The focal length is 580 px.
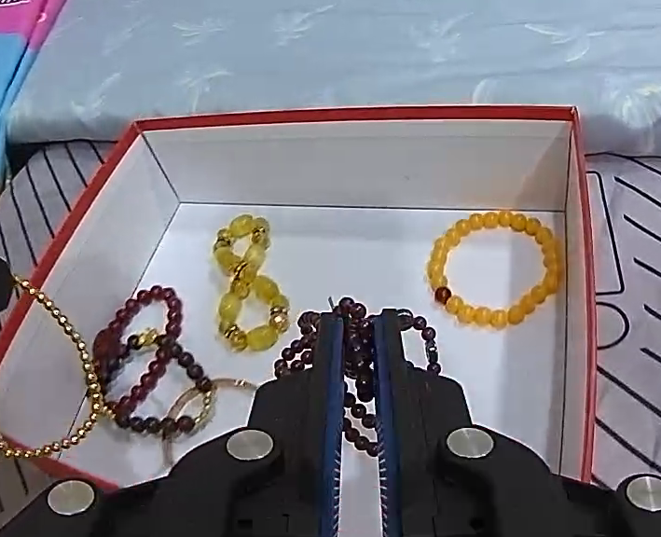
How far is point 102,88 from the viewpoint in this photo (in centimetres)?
38.5

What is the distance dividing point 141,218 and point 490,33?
0.769ft

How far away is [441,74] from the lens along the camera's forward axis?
0.305 meters

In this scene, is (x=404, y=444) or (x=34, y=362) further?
(x=34, y=362)

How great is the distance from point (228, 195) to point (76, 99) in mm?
164

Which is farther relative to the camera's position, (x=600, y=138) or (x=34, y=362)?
(x=600, y=138)

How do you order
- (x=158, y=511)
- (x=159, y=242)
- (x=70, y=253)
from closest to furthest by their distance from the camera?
(x=158, y=511)
(x=70, y=253)
(x=159, y=242)

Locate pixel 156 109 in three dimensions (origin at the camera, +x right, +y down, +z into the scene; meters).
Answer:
(-0.115, -0.101, 0.357)

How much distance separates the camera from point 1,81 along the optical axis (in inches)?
16.42

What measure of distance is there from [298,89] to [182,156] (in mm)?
79

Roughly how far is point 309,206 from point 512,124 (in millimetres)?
123

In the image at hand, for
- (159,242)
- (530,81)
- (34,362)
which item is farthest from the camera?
(159,242)

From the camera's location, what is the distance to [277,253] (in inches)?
11.87

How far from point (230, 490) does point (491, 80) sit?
0.273m

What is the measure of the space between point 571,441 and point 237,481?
0.135 metres

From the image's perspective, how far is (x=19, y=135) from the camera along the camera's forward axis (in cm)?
40.8

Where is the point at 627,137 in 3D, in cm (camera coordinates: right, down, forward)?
(15.4, -6.4, 26.5)

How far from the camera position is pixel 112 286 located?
0.292 meters

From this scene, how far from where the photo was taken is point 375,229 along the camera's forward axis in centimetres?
29.5

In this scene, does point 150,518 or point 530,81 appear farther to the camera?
point 530,81

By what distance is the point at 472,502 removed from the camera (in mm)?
71

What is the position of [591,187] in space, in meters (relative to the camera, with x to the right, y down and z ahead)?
(0.134, -0.039, 0.274)

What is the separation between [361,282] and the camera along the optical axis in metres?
0.279
